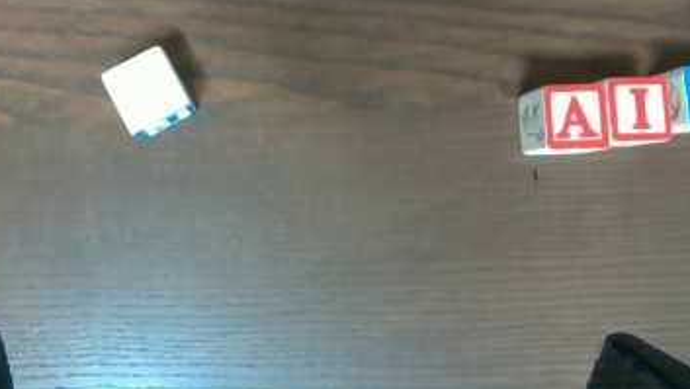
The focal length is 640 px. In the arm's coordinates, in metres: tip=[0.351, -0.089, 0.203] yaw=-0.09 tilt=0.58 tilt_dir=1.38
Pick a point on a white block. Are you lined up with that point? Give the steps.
White block: at (147, 94)
Where the gripper would land: (261, 262)
Error right in the image ~ -0.052 m
Error up in the image ~ 0.075 m
Image right, in the arm's axes = (cos(yaw), sin(yaw)) = (cos(-0.09), sin(-0.09)) = (0.996, -0.090)
Image up, in the arm's axes = (-sin(yaw), cos(yaw)) = (0.090, 0.996)
Move = error right * image right + error up * image up = -0.052 * (0.996, -0.090) + 0.075 * (0.090, 0.996) = (-0.045, 0.079) m
Goal = tip + move = (0.351, -0.089) + (-0.045, 0.079) = (0.306, -0.010) m
Distance to move = sqrt((-0.045)**2 + 0.079**2) = 0.091 m
Lined up (within 0.02 m)? 0.091 >= 0.02, so no
